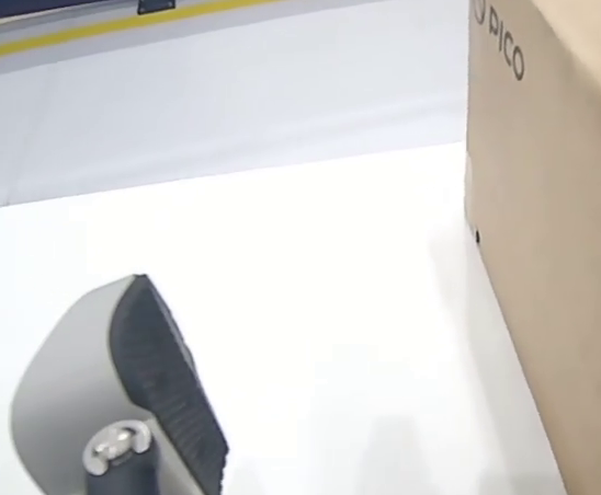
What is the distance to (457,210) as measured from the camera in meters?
0.32

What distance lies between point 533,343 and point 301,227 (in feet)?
0.55

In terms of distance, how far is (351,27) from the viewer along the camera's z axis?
5.873ft

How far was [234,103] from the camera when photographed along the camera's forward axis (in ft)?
5.28

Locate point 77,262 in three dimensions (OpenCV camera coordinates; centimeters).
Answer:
(-13.7, 1.0, 35.6)

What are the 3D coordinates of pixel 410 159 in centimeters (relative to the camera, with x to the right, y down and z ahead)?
(7.6, -6.2, 36.1)

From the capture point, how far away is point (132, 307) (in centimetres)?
10.5

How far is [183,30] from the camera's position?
1.94m

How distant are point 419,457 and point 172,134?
144.4 cm

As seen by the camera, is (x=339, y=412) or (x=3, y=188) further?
(x=3, y=188)

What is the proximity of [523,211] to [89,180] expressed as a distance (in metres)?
1.43

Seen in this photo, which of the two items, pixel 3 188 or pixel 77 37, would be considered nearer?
pixel 3 188

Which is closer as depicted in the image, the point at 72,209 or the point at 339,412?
the point at 339,412

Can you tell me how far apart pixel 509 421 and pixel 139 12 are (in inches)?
85.70

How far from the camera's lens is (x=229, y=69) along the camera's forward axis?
1.73 meters

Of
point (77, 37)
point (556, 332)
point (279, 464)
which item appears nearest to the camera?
point (556, 332)

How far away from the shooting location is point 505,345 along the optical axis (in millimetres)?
252

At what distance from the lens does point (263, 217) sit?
0.35 metres

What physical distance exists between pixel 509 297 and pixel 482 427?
0.208ft

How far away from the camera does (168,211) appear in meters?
0.37

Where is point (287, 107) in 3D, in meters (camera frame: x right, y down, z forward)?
(-0.032, -0.395, 1.548)

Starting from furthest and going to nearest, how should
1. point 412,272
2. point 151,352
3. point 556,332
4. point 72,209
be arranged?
1. point 72,209
2. point 412,272
3. point 556,332
4. point 151,352

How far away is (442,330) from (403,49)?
1559 millimetres
